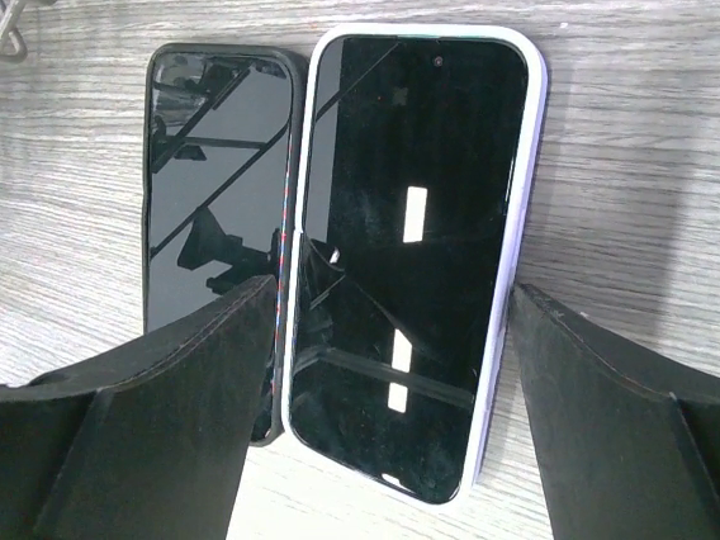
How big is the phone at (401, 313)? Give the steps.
Physical size ≈ 14.9 cm
Edges: (383, 486), (433, 25)
Apparent size = √((433 − 383)² + (486 − 25)²) = 464 px
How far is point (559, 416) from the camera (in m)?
0.10
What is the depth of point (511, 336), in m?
0.15
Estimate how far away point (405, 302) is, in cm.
15.5
